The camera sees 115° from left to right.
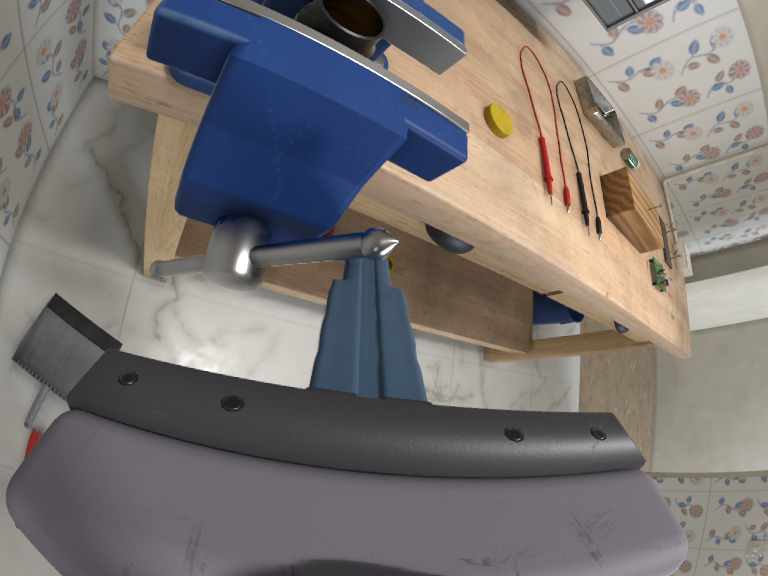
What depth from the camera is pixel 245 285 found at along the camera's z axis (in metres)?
0.169

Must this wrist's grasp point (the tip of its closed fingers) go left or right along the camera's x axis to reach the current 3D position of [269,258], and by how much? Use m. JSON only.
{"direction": "left", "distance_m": 0.038}

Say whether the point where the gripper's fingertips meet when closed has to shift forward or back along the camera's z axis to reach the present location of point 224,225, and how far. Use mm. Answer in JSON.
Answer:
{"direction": "back", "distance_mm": 46}

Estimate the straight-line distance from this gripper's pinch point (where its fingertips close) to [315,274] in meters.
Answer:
0.767

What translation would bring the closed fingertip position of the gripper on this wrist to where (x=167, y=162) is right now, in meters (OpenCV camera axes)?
(-0.245, -0.139, 0.176)

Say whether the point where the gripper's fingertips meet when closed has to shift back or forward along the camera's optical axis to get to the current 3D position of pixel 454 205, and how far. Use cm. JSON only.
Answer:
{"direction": "forward", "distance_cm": 13.7}

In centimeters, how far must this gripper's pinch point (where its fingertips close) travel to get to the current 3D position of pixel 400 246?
94.0

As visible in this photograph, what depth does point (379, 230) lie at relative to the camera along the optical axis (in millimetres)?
135

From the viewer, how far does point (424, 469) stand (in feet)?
0.206

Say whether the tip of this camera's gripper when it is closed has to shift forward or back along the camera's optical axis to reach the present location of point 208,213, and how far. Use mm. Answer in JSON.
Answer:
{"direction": "back", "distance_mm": 38}

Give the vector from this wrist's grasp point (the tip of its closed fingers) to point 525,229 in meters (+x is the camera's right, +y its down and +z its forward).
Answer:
(0.171, -0.057, 0.202)

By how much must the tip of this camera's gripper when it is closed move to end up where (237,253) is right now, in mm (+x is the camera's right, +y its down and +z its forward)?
(-53, -6, -50)

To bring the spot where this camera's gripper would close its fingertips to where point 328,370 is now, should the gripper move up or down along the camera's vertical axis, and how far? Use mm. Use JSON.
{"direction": "down", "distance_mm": 31}

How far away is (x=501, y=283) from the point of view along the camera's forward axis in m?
1.402

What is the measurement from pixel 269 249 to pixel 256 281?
0.060 feet

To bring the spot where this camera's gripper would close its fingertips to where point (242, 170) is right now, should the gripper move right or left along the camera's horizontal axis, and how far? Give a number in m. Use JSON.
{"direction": "left", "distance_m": 0.047}

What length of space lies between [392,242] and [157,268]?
150 mm

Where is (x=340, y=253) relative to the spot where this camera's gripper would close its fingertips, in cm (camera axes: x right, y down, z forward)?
(-0.6, -0.4, -6.7)

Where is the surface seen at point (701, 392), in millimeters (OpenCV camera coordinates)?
(3093, 1018, 2718)
